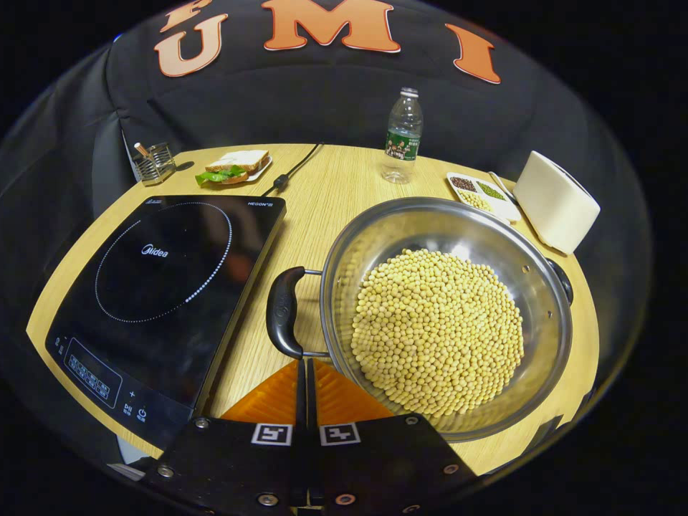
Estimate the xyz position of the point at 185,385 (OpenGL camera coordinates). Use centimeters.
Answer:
(-11.5, -11.3, -11.7)

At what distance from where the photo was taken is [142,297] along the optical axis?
158mm

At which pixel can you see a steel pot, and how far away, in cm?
(416, 224), 27.2 cm

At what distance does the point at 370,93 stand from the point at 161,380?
2.475 ft

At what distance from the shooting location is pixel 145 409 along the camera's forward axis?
0.292 ft

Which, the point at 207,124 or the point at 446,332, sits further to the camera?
the point at 207,124

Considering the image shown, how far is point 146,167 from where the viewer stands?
346 mm

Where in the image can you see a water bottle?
[402, 137]

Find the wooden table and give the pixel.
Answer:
(338, 186)

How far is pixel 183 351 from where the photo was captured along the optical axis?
0.136 metres

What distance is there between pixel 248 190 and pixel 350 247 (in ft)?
0.898

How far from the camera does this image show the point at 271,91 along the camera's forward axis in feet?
1.512

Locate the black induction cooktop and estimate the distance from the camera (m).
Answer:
(166, 287), 0.171 m

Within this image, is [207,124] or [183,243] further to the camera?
[207,124]

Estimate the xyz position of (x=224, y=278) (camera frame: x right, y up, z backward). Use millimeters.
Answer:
(-109, -21, -189)

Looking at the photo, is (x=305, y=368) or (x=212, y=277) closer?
(x=305, y=368)

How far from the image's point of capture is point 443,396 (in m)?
0.166

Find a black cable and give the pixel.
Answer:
(284, 178)

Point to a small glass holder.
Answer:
[153,163]

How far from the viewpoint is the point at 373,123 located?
21.89 inches

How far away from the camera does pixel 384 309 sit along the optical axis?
0.227 metres

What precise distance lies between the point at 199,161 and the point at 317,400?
0.658 m

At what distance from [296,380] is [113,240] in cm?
32.9
